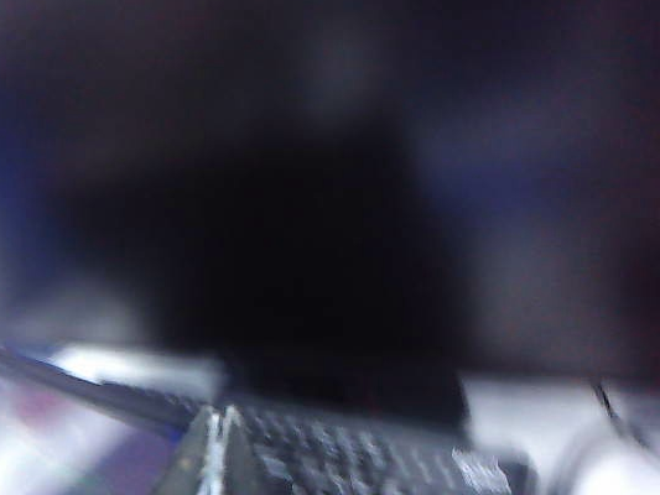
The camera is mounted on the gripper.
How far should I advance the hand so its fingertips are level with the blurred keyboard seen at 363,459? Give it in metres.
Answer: 0.186 m
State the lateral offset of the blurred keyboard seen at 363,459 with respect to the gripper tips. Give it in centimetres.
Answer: 7.1 cm to the right
